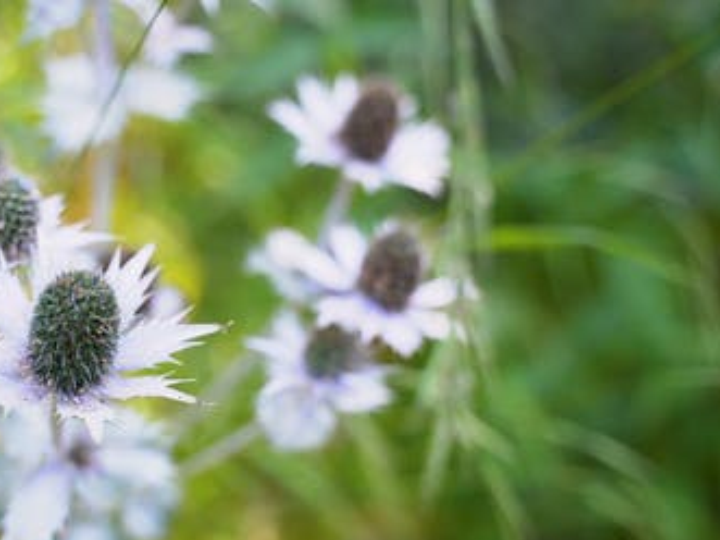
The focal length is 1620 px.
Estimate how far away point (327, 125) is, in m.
0.444
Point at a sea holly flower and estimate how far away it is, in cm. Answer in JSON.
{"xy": [70, 336], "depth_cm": 35.1}
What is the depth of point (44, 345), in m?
0.354
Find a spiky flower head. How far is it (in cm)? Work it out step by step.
Position in the image: (366, 133)
Edge pixels: (277, 101), (449, 166)
Size in the image = √((449 − 277)² + (166 − 101)²) = 184 px
Physical size ≈ 5.0 cm
Depth = focal length × physical size ÷ size in the image = 1620 × 5.0 ÷ 184 = 44.0 cm
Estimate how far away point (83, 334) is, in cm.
35.1
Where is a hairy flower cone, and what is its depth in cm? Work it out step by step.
Position in the image: (72, 334)
Edge pixels: (61, 393), (85, 273)
Size in the image = √((85 − 61)² + (393 − 273)²) = 122 px
Physical size ≈ 2.7 cm
Depth = focal length × physical size ÷ size in the image = 1620 × 2.7 ÷ 122 = 35.9 cm
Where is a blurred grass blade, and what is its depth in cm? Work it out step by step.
Position in the image: (584, 240)
Edge pixels: (492, 229), (690, 275)
Size in the image = √((690 − 492)² + (275 − 229)²) = 203 px
Physical size ≈ 5.7 cm
Depth = focal length × physical size ÷ size in the image = 1620 × 5.7 ÷ 203 = 45.5 cm
